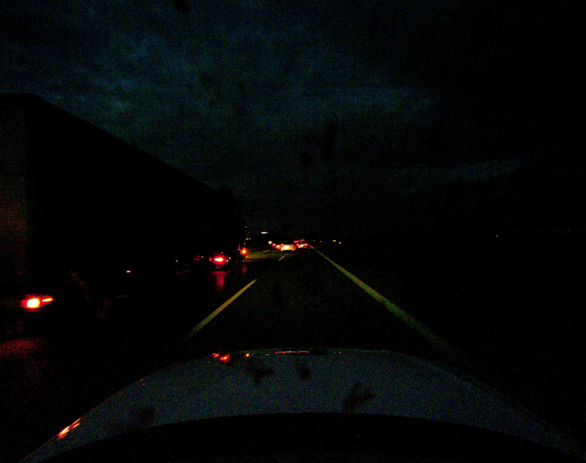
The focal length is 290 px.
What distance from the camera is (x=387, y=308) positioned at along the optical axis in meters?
6.14

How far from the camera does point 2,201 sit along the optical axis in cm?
430

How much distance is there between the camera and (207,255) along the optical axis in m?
14.3

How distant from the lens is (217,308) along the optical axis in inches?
255

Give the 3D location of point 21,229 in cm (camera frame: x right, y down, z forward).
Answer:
(-420, -3, 459)

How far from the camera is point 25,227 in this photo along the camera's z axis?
4611mm

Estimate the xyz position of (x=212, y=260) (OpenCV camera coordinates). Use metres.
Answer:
(-3.89, 1.42, 14.05)

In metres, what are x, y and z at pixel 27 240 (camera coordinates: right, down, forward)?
(-4.19, 0.14, 4.67)

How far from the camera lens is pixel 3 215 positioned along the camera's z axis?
14.2 feet

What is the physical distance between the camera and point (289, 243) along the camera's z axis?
35.1 m

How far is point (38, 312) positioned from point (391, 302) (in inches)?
266

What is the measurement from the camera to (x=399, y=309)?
6.02 metres

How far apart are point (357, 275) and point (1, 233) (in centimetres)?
1042

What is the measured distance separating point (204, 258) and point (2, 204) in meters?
9.87

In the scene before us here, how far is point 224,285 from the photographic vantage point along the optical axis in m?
9.80
